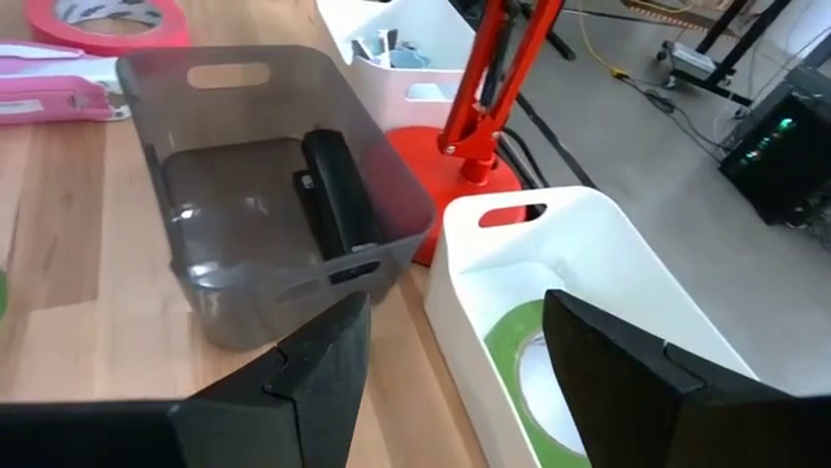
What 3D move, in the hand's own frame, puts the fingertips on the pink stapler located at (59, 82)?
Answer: 270 millimetres left / 53 millimetres up / 217 millimetres forward
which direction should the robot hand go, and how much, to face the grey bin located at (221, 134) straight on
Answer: 173 millimetres left / 13 millimetres up
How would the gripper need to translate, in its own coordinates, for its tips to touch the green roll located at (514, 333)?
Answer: 47 millimetres right / 97 millimetres down / 132 millimetres forward
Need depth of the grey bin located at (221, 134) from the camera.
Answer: 333 millimetres
